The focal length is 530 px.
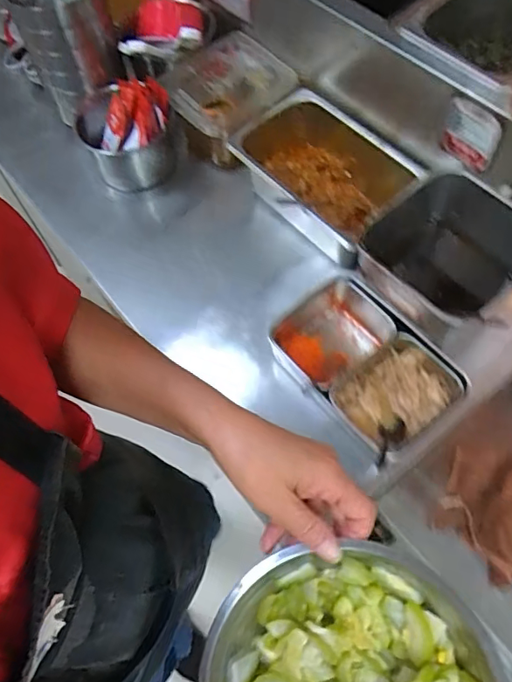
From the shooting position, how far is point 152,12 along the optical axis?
2.895ft

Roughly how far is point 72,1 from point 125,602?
834 mm

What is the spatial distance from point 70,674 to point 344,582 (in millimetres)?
242

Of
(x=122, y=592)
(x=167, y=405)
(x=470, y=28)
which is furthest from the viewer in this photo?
(x=470, y=28)

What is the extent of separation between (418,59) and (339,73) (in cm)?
16.8

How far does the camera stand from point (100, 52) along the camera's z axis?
2.764ft

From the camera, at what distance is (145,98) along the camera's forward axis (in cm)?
79.1

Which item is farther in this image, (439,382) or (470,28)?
(470,28)

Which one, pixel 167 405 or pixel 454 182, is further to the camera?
pixel 454 182

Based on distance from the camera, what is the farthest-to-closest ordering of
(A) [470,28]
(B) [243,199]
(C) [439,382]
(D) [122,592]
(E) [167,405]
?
(B) [243,199] > (A) [470,28] > (C) [439,382] > (D) [122,592] > (E) [167,405]

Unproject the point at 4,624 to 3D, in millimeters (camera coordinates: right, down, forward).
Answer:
(-141, 159, 282)

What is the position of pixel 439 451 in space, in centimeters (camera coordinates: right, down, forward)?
(23.5, 14.3, 67.7)

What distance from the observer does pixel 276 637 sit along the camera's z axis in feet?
1.191

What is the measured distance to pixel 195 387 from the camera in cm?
37.7

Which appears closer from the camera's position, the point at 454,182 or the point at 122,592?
the point at 122,592

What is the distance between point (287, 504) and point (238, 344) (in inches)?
15.49

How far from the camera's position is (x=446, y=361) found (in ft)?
2.083

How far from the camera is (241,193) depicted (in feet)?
2.761

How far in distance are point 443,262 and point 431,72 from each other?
0.788ft

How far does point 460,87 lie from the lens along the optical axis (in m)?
0.616

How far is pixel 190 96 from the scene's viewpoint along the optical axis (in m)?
0.804

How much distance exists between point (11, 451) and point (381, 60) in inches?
25.79

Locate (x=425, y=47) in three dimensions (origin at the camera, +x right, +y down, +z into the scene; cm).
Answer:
(19.4, -33.4, 62.9)
